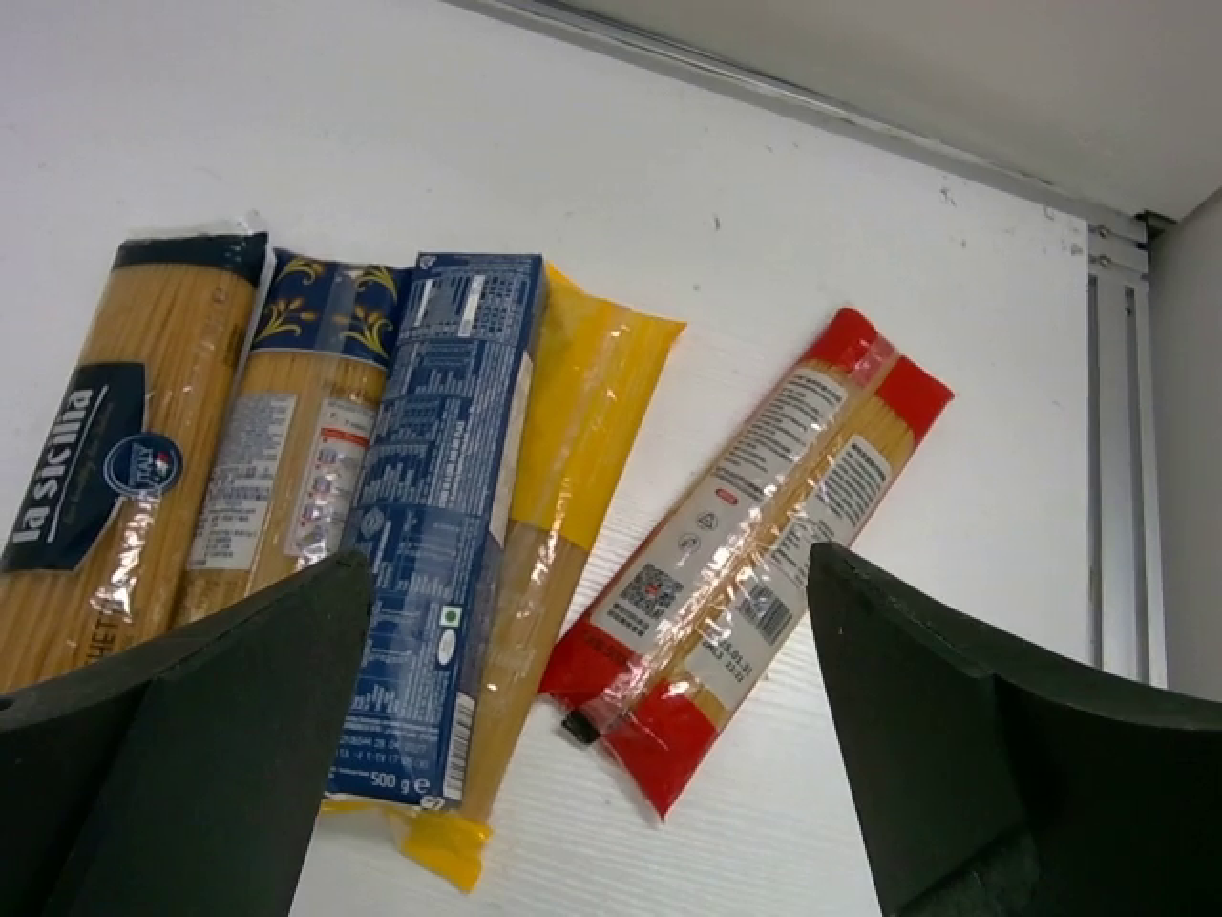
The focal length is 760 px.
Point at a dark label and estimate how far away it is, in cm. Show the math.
Location: (69, 501)
Endpoints: (45, 568), (121, 364)
Size in pixels = √((121 - 45)² + (568 - 364)²) = 218 px
Actual size ≈ 9.9 cm
Distance = focal length × actual size / size in pixels = 760 × 9.9 / 218 = 34.5 cm
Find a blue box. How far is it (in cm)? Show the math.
Location: (434, 491)
Endpoints: (352, 511), (503, 536)
Size in pixels = √((503 - 352)² + (536 - 511)²) = 153 px
Actual size ≈ 6.7 cm
Distance = focal length × actual size / size in pixels = 760 × 6.7 / 153 = 33.3 cm
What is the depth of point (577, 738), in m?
0.348
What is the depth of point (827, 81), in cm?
55.6
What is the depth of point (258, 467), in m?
0.352
